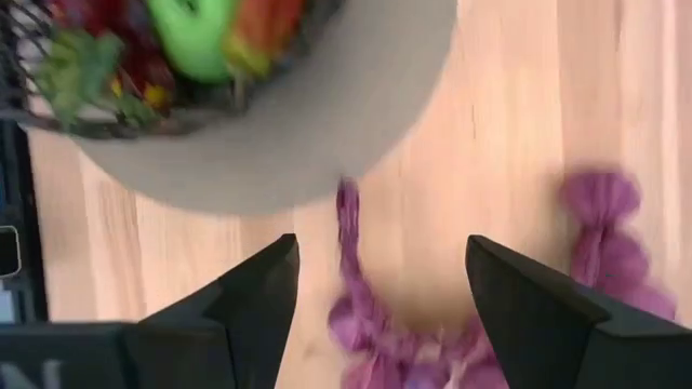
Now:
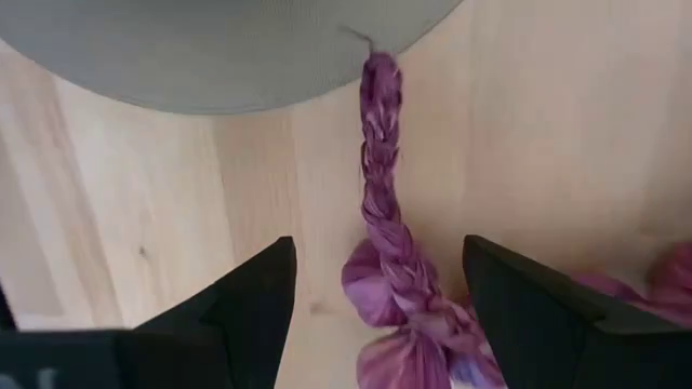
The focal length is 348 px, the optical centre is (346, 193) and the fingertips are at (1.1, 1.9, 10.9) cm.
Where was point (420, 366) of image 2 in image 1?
[381, 372]
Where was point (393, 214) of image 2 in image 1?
[359, 270]
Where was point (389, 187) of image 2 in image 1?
[355, 255]
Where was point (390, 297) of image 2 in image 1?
[361, 326]
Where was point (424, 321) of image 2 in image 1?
[382, 337]
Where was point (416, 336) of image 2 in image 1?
[379, 351]
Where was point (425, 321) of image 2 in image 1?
[383, 337]
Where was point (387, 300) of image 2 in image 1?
[359, 329]
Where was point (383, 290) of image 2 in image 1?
[355, 322]
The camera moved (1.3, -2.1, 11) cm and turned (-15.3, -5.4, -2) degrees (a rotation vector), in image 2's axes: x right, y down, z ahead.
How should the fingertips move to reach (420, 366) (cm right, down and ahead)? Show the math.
Same point in image 1: (381, 372)
Lens distortion: small
With the camera's turn undone = (381, 372) rotated by (15.3, 5.4, 2) degrees = (406, 269)
Parallax in y = 269 - 366 = -97 px
Pixels from centre = 269 - 193 = 76 px
Depth = (focal length * move down - pixels from centre * move ahead) / parallax = (348 * (-2.1) - 76 * 11) / (-97) = (-730.8 - 836) / (-97) = -1566.8 / (-97) = 16.2 cm
Right of the camera = (x - centre x) * depth / focal length = (420 - 346) * 16.2 / 348 = 3.4 cm
Down from the camera = (y - centre y) * depth / focal length = (366 - 193) * 16.2 / 348 = 8.1 cm
Offset = (right, down, depth) - fingertips = (3.4, 8.1, 16.2) - (1.1, 1.9, 10.9) = (2.3, 6.2, 5.3) cm
Between the fingers? no
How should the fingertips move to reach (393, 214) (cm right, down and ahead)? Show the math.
Same point in image 1: (359, 270)
Lens distortion: small
With the camera's turn undone = (359, 270) rotated by (15.3, 5.4, 2) degrees = (391, 177)
Parallax in y = 177 - 214 = -37 px
Pixels from centre = 177 - 193 = -16 px
Depth = (focal length * move down - pixels from centre * move ahead) / parallax = (348 * (-2.1) - (-16) * 11) / (-37) = (-730.8 - (-176)) / (-37) = -554.8 / (-37) = 15.0 cm
Right of the camera = (x - centre x) * depth / focal length = (393 - 346) * 15.0 / 348 = 2.0 cm
Down from the camera = (y - centre y) * depth / focal length = (214 - 193) * 15.0 / 348 = 0.9 cm
Offset = (right, down, depth) - fingertips = (2.0, 0.9, 15.0) - (1.1, 1.9, 10.9) = (0.9, -1.0, 4.1) cm
Between the fingers? no
